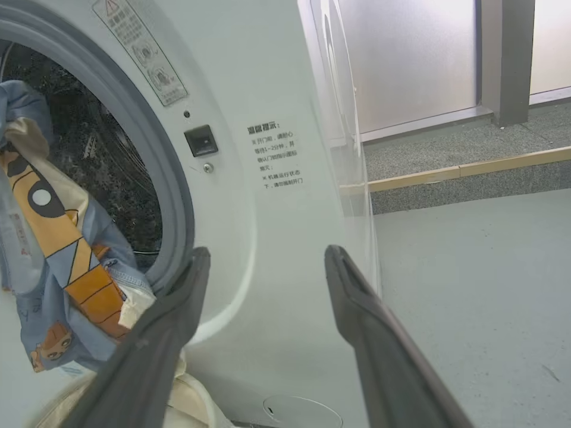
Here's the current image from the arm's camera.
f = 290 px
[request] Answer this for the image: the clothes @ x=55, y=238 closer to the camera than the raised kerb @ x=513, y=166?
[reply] yes
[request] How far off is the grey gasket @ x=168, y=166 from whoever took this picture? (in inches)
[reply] 9.4 inches
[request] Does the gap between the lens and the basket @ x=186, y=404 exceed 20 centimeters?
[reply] yes
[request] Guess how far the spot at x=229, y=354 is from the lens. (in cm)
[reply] 34.5 centimeters
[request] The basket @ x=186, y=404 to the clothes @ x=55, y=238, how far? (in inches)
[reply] 11.0 inches
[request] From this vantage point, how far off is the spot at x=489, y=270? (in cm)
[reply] 61.7 centimeters
